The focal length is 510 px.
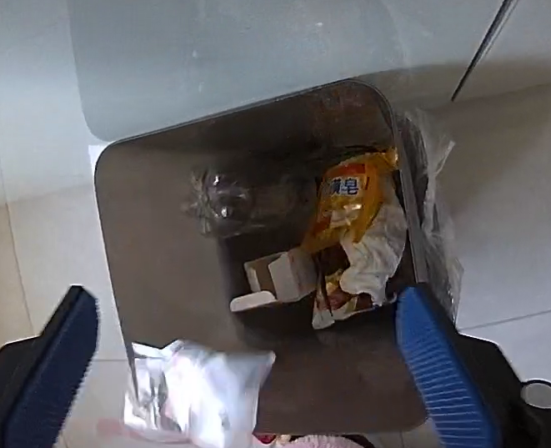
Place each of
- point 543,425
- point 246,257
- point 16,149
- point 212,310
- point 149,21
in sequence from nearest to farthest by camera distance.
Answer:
point 543,425
point 149,21
point 16,149
point 212,310
point 246,257

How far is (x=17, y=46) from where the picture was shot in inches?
4.59

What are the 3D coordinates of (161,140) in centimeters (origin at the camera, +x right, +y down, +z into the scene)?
(-7.6, -5.5, 33.3)

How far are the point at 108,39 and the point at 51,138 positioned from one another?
161 millimetres

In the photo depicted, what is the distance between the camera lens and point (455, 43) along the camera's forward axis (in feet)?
0.74

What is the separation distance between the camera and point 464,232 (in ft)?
1.98

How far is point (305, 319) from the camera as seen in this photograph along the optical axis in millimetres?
480

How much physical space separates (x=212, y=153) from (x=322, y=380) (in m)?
0.18

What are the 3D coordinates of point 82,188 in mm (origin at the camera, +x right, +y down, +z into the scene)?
(-289, -50, 734)

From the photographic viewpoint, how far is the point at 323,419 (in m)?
0.30

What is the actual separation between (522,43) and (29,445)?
0.29 metres

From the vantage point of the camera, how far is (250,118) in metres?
0.31

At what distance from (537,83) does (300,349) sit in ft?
1.30

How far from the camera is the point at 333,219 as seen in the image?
0.45 metres

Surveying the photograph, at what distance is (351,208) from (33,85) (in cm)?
32.3

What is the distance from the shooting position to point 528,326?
0.59 meters

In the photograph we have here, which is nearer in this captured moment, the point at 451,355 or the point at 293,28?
the point at 451,355

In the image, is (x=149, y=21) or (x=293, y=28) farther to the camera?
(x=293, y=28)

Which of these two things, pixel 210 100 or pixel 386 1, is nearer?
pixel 386 1

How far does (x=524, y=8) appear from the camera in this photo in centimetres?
17.8

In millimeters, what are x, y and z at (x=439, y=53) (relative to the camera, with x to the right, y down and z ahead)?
(86, -86, 246)

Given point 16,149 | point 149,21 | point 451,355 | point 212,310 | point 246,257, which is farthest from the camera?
point 246,257

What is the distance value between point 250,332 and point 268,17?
341 mm
